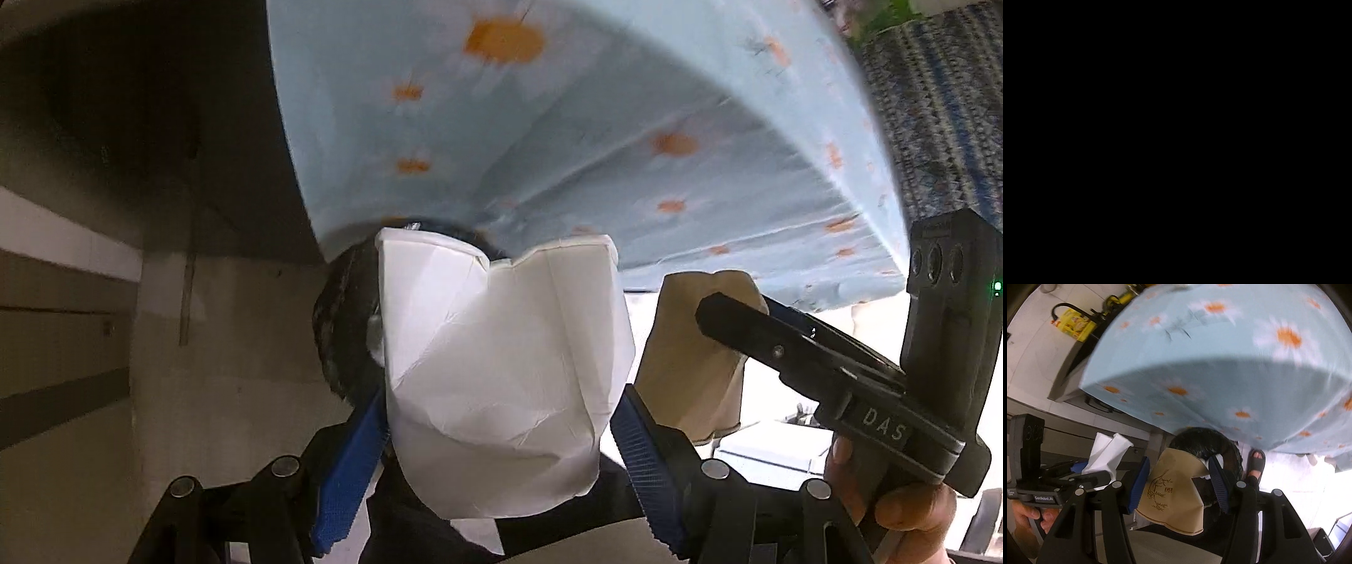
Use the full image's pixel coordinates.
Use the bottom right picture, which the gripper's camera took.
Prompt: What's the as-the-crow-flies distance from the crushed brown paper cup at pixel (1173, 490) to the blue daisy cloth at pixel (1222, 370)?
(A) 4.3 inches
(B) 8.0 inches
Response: (A) 4.3 inches

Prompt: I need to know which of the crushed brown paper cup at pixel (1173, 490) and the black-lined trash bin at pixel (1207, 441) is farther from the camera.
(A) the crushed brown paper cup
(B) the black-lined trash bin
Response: (B) the black-lined trash bin

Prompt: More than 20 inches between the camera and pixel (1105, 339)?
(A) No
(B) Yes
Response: (A) No

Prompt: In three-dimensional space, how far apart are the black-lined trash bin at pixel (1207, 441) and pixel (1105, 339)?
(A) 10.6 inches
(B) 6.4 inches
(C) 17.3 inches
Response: (C) 17.3 inches

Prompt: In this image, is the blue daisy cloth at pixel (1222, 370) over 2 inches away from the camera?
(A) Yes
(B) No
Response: (A) Yes

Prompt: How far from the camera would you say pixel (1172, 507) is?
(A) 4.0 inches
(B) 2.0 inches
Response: (A) 4.0 inches

